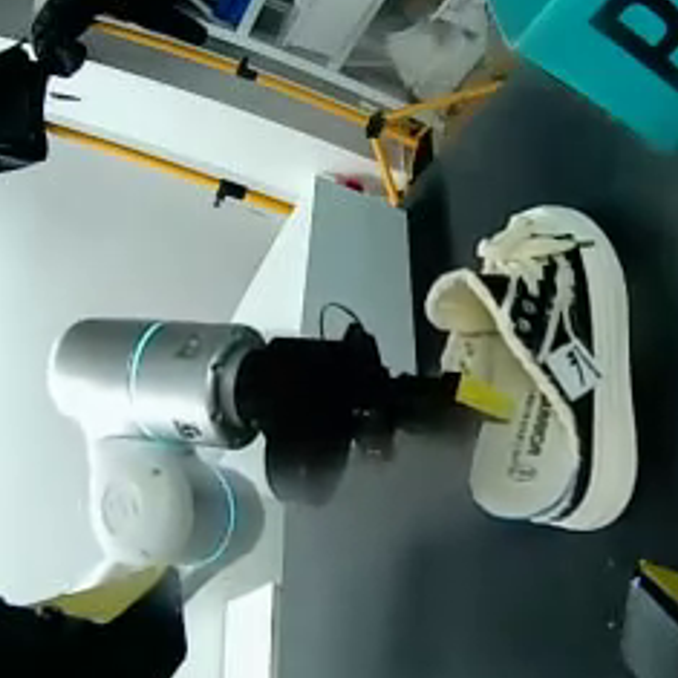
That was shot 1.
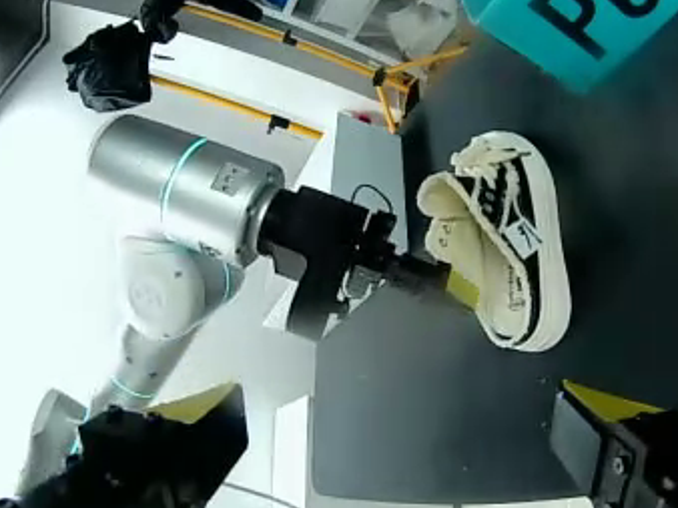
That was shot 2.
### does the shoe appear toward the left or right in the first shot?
right

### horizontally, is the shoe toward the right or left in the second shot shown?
right

